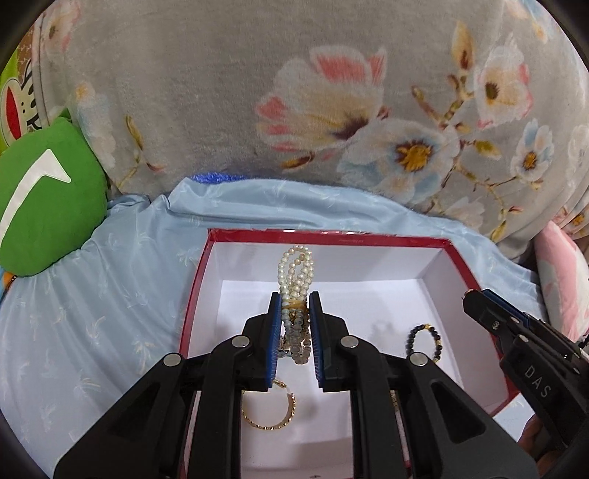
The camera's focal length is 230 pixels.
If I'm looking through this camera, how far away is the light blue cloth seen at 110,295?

Roughly 23 cm.

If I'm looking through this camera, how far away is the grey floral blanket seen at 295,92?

Roughly 26 cm.

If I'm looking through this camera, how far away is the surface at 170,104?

Roughly 26 cm.

